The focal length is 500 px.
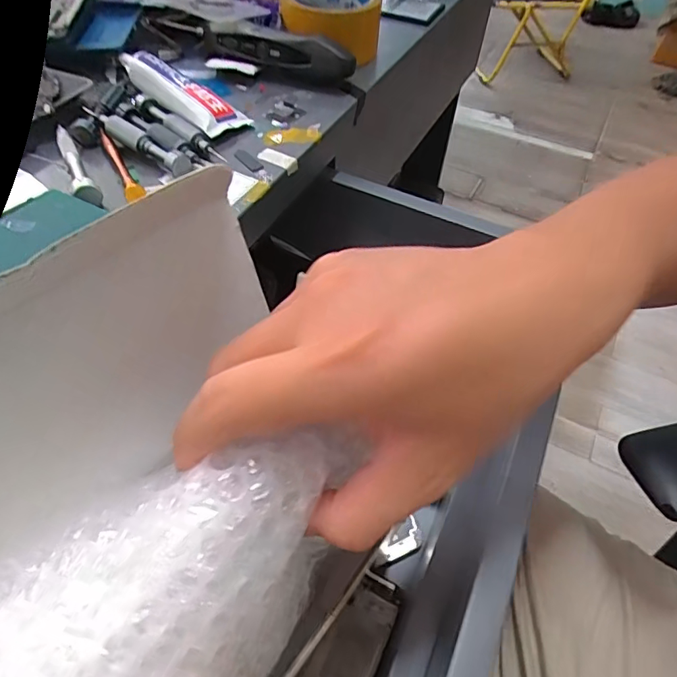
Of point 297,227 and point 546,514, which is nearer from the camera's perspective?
point 546,514

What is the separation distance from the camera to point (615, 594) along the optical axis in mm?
373

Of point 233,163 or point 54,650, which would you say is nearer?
point 54,650

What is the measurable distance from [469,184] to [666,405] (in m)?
0.94

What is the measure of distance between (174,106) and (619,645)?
1.727ft

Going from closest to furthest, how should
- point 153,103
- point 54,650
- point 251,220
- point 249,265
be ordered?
point 54,650 < point 249,265 < point 251,220 < point 153,103

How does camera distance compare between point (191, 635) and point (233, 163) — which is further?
point (233, 163)

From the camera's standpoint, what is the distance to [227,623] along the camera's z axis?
154 mm

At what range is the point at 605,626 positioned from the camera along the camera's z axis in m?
0.36

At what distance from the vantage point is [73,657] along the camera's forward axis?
13.5 centimetres

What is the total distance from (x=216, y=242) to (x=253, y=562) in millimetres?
144

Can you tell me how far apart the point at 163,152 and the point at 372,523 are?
0.30 meters

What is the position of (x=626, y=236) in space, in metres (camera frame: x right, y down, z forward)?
(0.126, -0.045, 0.218)

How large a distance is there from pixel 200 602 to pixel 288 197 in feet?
0.96

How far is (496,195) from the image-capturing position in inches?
62.26

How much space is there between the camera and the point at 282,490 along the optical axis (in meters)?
0.17

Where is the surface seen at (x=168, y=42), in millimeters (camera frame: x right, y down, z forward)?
(-168, -291, 488)

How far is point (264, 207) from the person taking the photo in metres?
0.36

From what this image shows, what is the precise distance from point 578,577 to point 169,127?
1.526 ft

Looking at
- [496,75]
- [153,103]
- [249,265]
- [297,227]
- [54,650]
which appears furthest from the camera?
[496,75]

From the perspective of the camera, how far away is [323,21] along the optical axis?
0.45 meters

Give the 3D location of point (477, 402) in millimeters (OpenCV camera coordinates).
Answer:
(44, 21, 159)

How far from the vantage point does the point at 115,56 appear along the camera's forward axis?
43.9 cm
